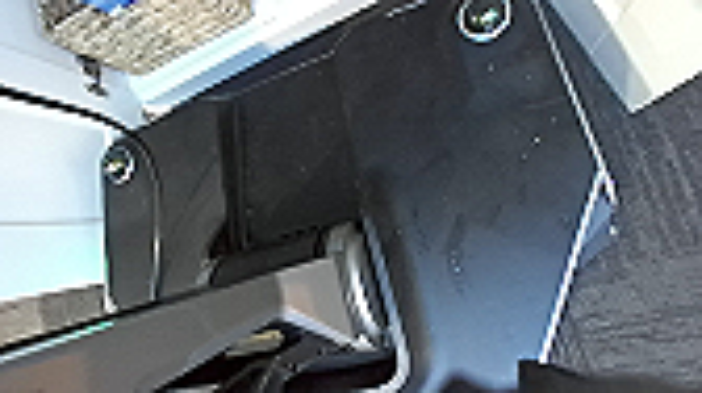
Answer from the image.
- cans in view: no
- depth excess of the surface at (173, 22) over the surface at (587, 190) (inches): 12.0
